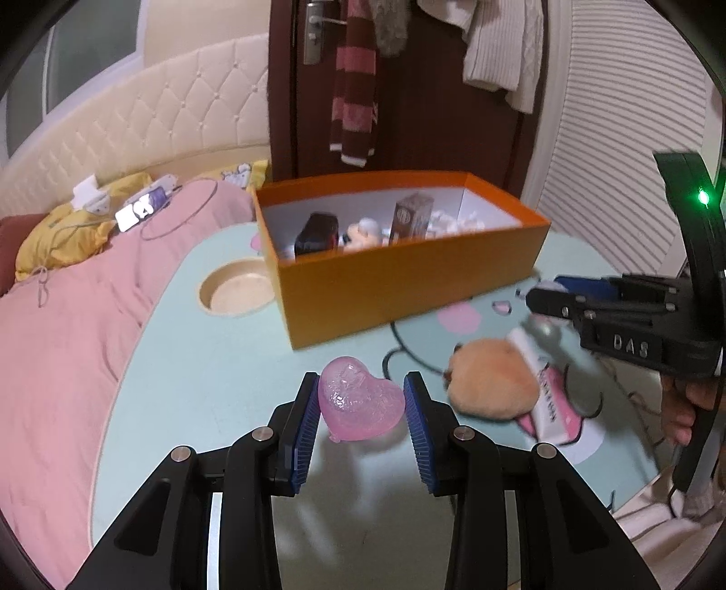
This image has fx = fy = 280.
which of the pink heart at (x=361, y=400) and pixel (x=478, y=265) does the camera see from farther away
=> It would be pixel (x=478, y=265).
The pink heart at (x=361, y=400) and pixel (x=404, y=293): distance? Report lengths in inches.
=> About 3.7 inches, straight-line.
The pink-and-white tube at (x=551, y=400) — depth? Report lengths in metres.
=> It's about 0.135 metres away.
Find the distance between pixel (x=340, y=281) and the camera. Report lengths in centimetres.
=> It's 15.3 centimetres away.
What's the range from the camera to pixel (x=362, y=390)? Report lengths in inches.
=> That's 4.4 inches.
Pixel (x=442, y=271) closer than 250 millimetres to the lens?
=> Yes
